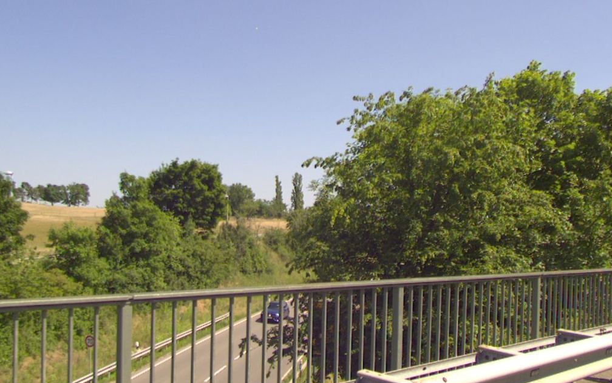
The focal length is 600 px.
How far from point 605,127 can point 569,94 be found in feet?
5.26

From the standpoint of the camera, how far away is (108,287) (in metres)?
43.0

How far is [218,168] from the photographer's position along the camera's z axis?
64.7 metres

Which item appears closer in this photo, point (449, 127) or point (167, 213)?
point (449, 127)

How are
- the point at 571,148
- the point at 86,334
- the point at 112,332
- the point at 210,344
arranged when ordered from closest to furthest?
the point at 571,148, the point at 86,334, the point at 112,332, the point at 210,344

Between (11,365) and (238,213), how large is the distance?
51.0 m

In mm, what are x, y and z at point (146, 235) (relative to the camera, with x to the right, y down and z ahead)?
(-13017, 3412, 48060)

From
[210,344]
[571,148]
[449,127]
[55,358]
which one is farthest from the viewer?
[210,344]

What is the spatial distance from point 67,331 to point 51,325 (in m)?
1.22

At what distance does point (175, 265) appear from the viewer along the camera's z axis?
52139 mm

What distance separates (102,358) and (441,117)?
87.4 feet

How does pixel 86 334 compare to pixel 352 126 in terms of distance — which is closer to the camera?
pixel 352 126

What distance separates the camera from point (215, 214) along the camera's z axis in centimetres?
6058

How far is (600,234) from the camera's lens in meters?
13.9

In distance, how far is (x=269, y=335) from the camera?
49.9 feet

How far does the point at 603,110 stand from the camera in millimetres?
16073

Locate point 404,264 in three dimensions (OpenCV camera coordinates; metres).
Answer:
(2.34, 1.70, 14.54)

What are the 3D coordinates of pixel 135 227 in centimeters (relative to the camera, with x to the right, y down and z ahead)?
(-1322, 264, 4573)

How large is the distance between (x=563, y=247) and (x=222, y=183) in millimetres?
52063

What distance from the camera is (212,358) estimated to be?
124 ft

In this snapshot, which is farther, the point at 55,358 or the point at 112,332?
the point at 112,332

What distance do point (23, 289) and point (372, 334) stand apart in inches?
956

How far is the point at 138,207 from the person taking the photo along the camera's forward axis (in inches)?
1841
